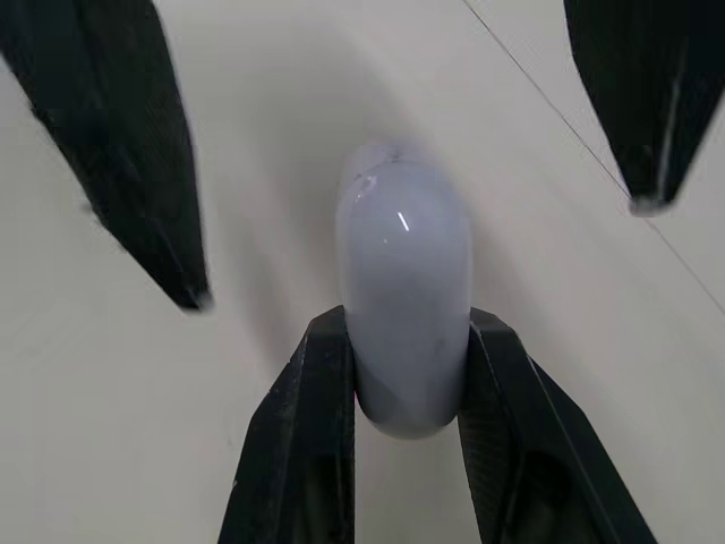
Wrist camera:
What distance is point x=334, y=392 from the camera at? In millimeters, please. roughly 64 mm
When you look at this picture and think about how far things are from the camera, which would you say is nearer, point x=374, y=104 or point x=314, y=350? point x=314, y=350
How far apart, point to point, are point x=139, y=185 and point x=334, y=392? In millimeters, please. roughly 40 mm
Could you estimate how far point x=384, y=341 is from the camera? In millimeters, please. roughly 68 mm
How much distance lies between point x=384, y=341 and point x=19, y=56, point to point? In millimeters, please. roughly 61 mm
how far away is point x=314, y=350 from point x=374, y=104
In millimeters, please. roughly 198 mm
Less than 100 mm from the camera: is that where point x=19, y=56 is? yes
What depth does the camera see point x=151, y=117 at? In millimeters, please. roughly 65 mm
